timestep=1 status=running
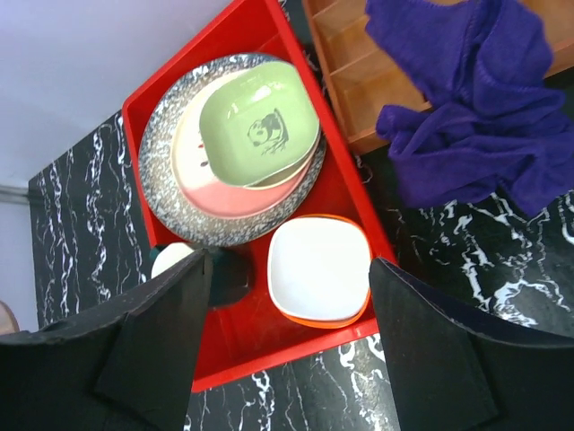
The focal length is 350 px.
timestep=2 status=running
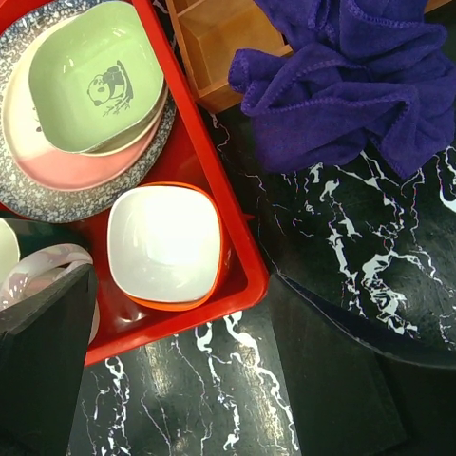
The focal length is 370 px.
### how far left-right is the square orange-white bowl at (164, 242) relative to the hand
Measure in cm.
1.3cm left

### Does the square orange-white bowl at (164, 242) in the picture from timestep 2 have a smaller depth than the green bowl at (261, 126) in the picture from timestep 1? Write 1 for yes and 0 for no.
1

